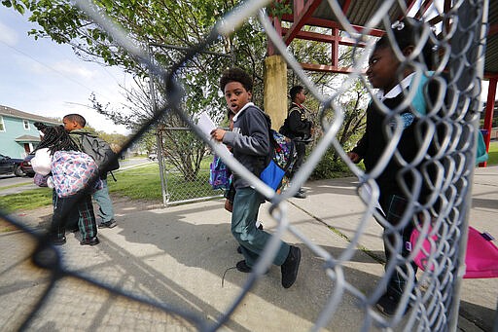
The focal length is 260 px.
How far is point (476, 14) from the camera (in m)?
0.71
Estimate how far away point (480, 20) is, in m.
0.72
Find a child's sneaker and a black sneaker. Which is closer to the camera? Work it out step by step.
Child's sneaker: at (388, 305), depth ≈ 127.8 cm
Black sneaker: at (291, 267), depth ≈ 145.9 cm
Compare the depths: 127.8 < 145.9
Answer: child's sneaker
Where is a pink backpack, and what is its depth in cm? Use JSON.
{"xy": [73, 172], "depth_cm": 174.1}
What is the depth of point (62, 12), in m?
2.23
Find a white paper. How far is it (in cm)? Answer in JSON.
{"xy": [208, 127], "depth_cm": 121.5}
